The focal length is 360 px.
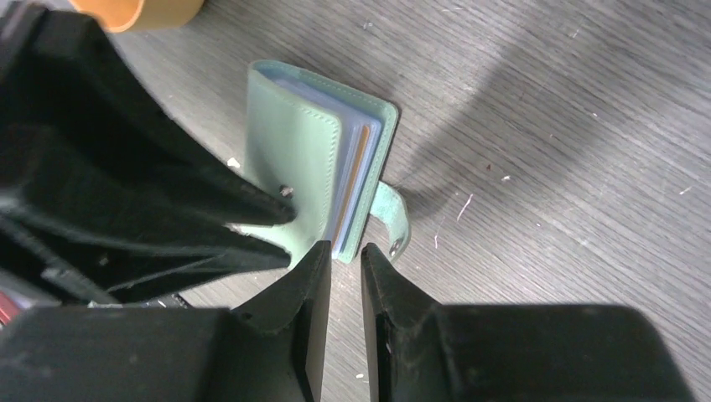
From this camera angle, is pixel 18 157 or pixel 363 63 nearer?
pixel 18 157

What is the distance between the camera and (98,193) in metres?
0.107

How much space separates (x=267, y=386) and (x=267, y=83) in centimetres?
14.1

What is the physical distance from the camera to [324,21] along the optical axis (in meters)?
0.173

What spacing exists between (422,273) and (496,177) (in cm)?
7.2

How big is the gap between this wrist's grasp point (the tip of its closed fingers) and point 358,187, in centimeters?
5.1

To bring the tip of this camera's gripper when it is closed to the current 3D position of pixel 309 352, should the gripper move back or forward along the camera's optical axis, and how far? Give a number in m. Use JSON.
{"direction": "back", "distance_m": 0.070}

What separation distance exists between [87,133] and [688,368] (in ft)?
0.874

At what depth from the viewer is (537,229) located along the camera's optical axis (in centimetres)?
16.7

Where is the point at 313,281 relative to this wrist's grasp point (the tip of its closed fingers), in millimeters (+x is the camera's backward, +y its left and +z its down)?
(50, 7, 3)

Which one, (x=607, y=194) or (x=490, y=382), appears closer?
(x=490, y=382)

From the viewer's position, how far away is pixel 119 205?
11.4 cm

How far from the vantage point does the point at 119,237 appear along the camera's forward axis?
0.368 feet

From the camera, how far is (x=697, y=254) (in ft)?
0.464

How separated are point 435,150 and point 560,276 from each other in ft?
0.278

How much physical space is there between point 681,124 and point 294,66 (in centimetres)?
16.5

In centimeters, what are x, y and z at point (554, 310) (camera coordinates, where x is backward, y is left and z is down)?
(-3.4, -1.9, 1.0)

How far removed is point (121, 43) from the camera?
248mm

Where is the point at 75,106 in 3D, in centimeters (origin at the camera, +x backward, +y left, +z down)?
(-11.8, 9.1, -3.3)

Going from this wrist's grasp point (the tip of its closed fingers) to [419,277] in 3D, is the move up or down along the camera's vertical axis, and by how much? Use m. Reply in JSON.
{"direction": "down", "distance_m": 0.024}

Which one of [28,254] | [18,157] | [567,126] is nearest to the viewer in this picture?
[18,157]

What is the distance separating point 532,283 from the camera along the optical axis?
180mm

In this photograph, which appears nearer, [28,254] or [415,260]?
[28,254]

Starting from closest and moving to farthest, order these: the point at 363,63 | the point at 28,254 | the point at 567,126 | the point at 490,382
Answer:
the point at 490,382 → the point at 28,254 → the point at 567,126 → the point at 363,63

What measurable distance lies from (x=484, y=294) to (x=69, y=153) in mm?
189

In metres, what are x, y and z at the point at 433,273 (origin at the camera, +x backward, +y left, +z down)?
(-0.205, -0.046, 0.038)

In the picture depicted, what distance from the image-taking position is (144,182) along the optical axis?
15.4cm
